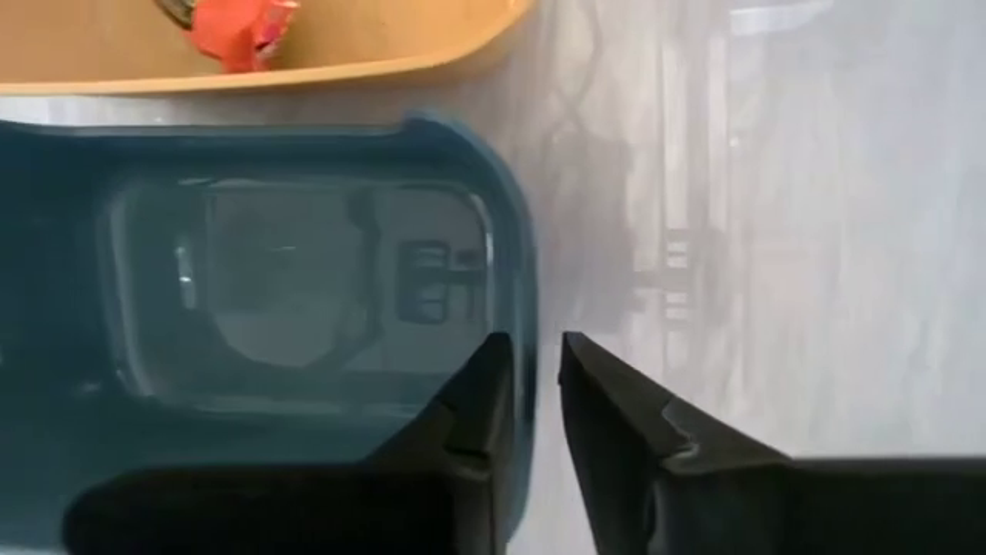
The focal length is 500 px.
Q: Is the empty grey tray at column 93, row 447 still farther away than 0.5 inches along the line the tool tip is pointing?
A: yep
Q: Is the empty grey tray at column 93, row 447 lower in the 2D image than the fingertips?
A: Yep.
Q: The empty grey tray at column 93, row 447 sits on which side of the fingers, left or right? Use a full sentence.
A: To line up with the empty grey tray at column 93, row 447, the gripper must shift left.
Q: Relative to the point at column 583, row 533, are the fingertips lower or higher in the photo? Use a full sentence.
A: In the photo, the fingertips appear higher than the point at column 583, row 533.
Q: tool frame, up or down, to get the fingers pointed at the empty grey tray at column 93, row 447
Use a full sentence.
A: In the gripper's own frame, pointing straight at the empty grey tray at column 93, row 447 requires the gripper to move down.
